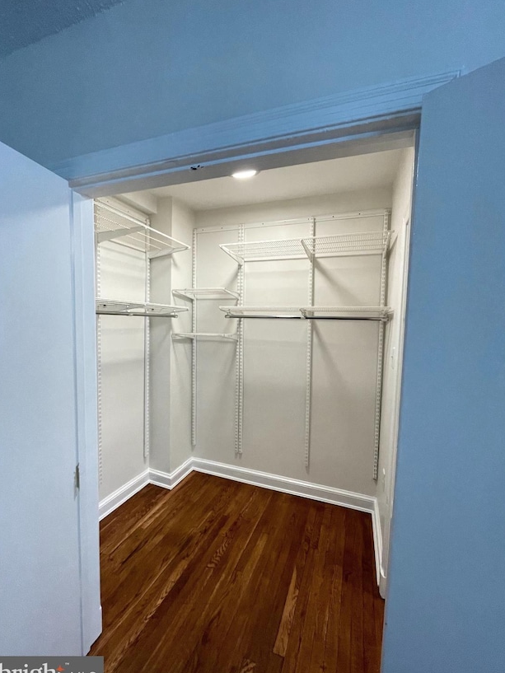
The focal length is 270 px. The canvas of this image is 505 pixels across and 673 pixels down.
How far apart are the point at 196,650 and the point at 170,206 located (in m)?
2.82

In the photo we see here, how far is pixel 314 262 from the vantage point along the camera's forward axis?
223cm

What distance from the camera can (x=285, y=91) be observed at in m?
0.73

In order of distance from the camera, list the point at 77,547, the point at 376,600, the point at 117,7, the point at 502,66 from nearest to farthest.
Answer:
the point at 502,66, the point at 117,7, the point at 77,547, the point at 376,600

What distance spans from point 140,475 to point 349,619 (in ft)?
6.08

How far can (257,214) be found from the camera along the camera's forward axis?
2398 millimetres

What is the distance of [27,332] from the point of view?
2.84 ft

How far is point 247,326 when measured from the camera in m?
2.46

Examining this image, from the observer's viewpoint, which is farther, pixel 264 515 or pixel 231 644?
pixel 264 515

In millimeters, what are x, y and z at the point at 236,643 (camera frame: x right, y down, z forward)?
(-78, 1462, 1227)

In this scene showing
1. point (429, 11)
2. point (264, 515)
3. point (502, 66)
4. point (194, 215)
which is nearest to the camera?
point (502, 66)

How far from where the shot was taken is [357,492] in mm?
2179

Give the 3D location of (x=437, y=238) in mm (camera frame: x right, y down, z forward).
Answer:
(399, -210, 576)

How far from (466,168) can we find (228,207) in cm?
220

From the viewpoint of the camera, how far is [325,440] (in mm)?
2250

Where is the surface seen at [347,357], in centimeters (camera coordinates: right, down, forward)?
(78, 18, 218)

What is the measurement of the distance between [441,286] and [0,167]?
123 centimetres

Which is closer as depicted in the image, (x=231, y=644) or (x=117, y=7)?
(x=117, y=7)

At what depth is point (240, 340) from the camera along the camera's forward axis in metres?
2.48

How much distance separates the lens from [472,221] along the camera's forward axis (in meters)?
0.55

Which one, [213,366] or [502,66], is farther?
[213,366]

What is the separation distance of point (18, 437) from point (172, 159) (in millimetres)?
1012

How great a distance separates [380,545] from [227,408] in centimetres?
153
